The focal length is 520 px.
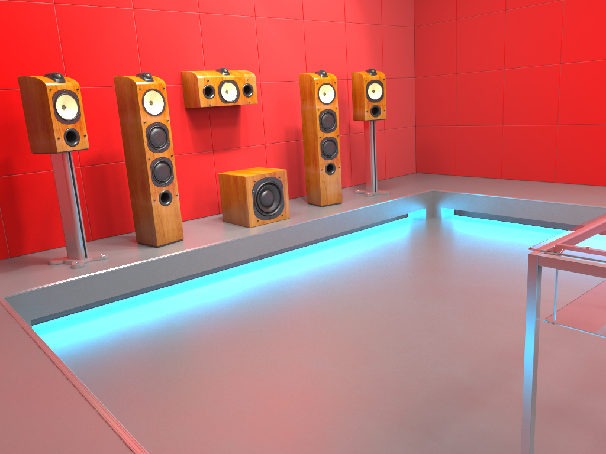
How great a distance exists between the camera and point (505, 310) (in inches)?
103

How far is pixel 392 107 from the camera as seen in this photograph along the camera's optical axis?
5317 millimetres

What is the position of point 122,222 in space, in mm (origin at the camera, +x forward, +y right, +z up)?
(3656, -1259, 31)

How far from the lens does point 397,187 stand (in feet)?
16.0

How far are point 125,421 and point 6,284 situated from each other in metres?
1.30

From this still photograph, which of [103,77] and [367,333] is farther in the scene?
[103,77]

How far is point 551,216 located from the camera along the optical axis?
3866mm

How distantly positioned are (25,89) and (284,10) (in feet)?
7.45

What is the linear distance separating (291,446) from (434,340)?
3.04 feet

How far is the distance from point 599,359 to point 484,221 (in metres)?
2.41

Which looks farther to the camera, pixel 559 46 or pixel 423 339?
pixel 559 46

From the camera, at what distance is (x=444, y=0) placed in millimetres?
5055

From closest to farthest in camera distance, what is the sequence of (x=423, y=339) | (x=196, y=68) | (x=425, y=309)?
(x=423, y=339), (x=425, y=309), (x=196, y=68)

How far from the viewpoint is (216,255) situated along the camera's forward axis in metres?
3.26

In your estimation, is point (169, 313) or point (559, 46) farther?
point (559, 46)

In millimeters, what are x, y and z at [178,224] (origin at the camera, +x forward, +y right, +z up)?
(3346, -794, 17)

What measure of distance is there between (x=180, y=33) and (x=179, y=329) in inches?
87.2

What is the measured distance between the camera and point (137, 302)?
3040 millimetres

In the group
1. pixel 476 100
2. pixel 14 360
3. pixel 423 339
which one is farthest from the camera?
pixel 476 100

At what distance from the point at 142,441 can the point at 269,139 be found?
301cm

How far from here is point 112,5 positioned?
11.2 ft

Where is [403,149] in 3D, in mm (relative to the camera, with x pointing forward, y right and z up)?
(5528, 1063, 814)

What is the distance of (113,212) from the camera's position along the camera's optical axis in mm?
3606
